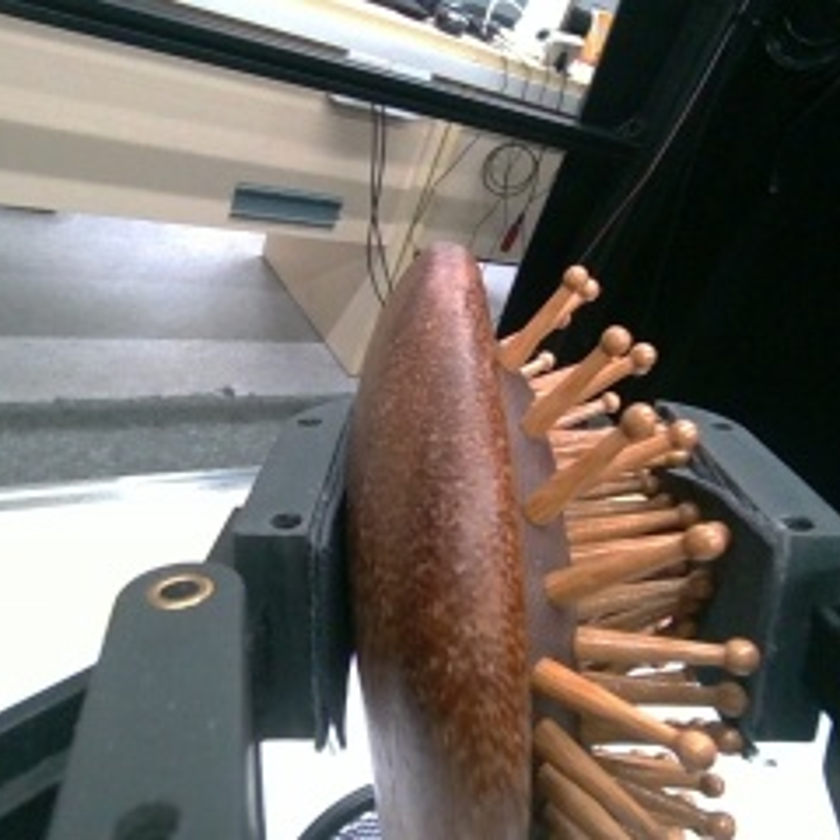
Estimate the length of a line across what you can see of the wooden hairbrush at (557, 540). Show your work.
Real size ≈ 4.2 cm
Endpoints: (351, 544), (726, 538)
Size in the image = sqrt((726 - 351)^2 + (544 - 538)^2) = 375 px
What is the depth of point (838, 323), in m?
1.24
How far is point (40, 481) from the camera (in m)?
1.17
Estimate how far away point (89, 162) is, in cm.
118.9
